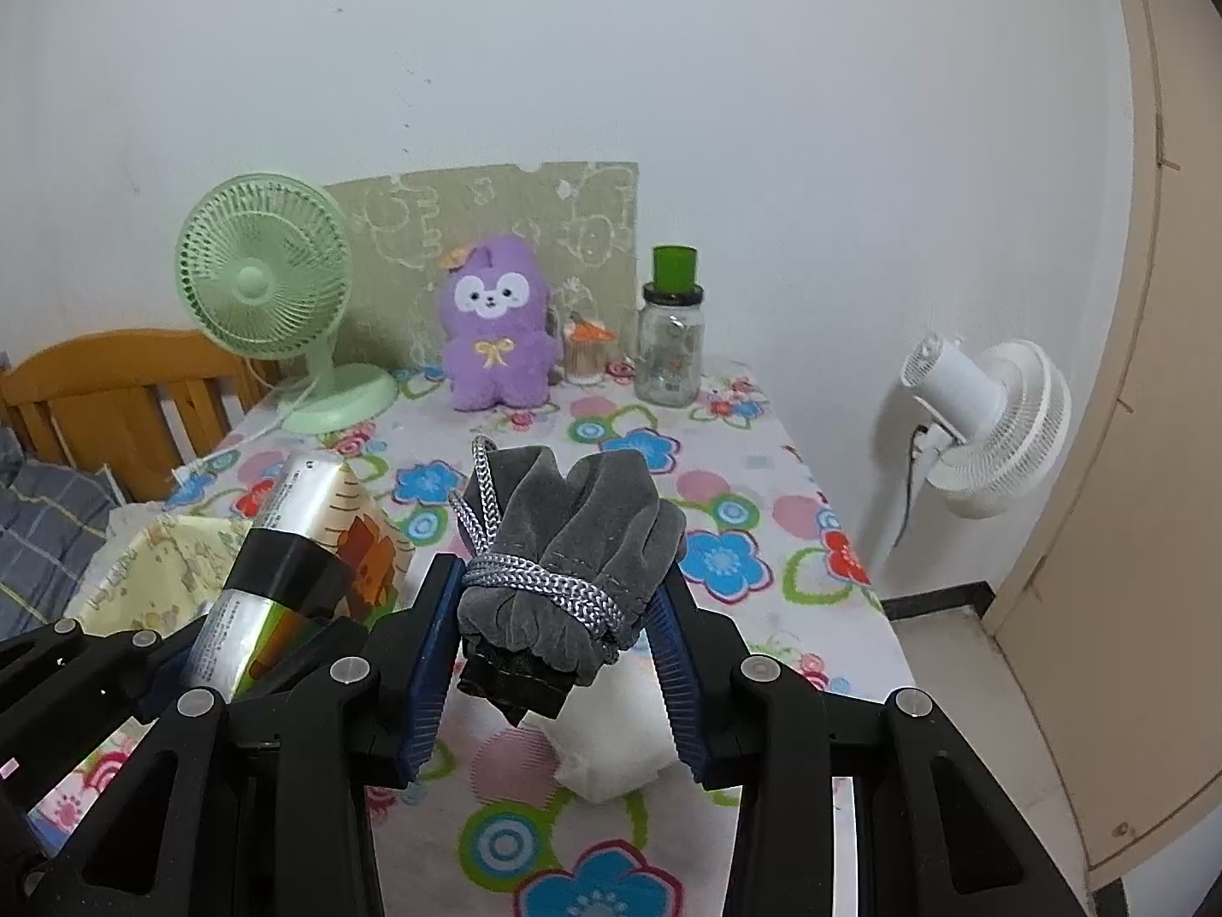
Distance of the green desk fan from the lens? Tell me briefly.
Roughly 462 millimeters from the viewpoint.

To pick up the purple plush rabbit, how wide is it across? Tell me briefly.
I'd say 127 millimeters.

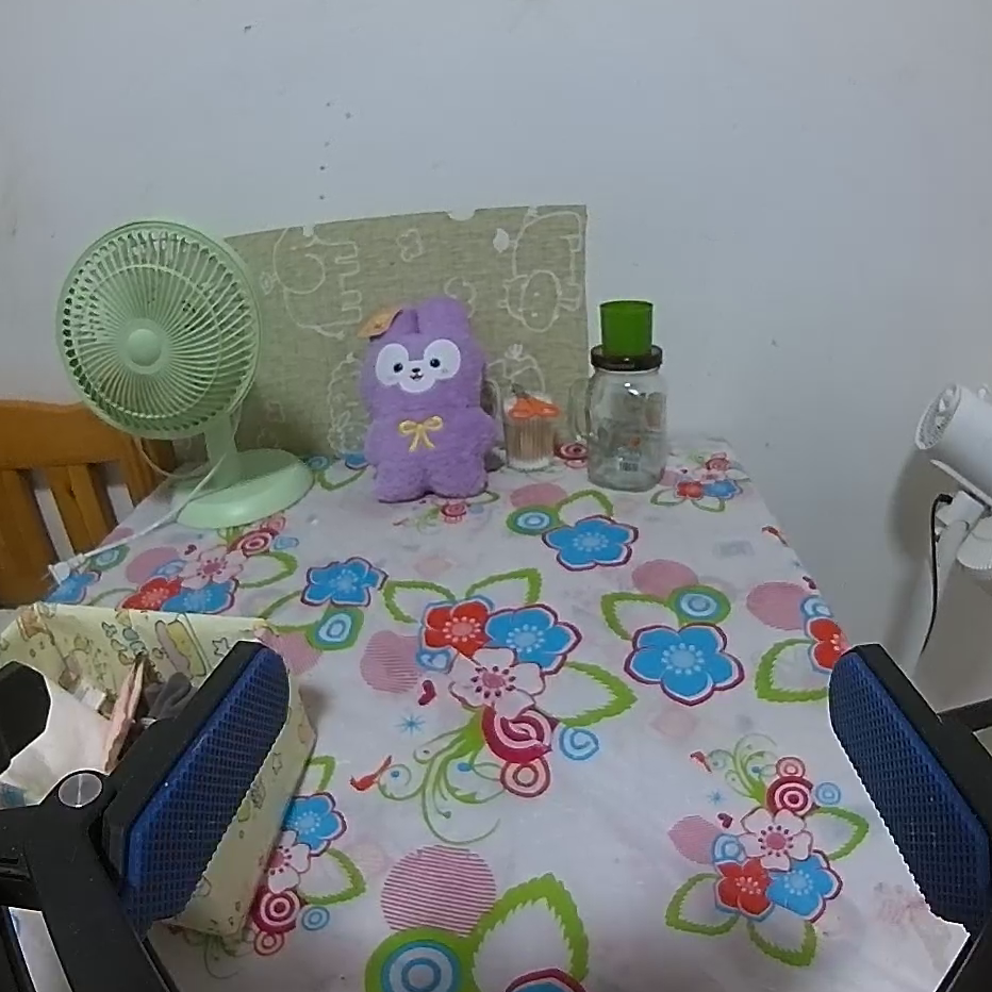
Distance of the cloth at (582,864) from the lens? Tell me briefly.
Roughly 290 millimeters from the viewpoint.

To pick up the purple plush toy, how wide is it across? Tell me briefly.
I'd say 123 millimeters.

